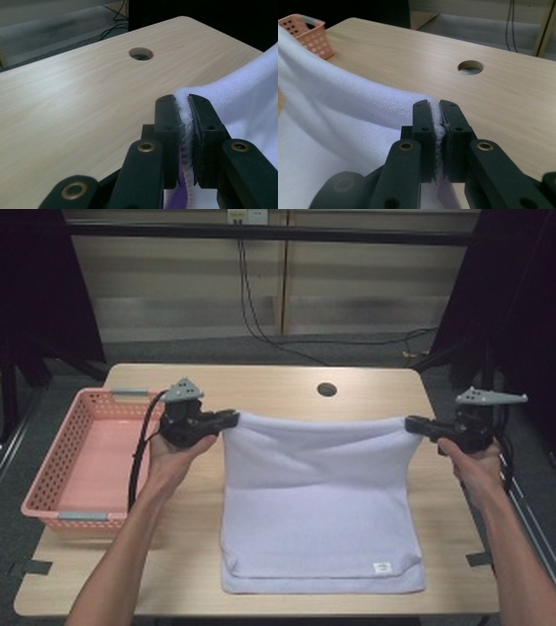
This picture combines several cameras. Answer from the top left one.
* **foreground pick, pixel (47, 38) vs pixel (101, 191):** pixel (101, 191)
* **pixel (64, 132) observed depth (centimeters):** 28.0
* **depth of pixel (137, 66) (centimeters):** 39.3
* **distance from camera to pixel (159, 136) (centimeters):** 8.1
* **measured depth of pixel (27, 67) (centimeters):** 36.6
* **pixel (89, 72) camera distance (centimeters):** 37.0
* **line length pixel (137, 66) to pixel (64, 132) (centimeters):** 17.7
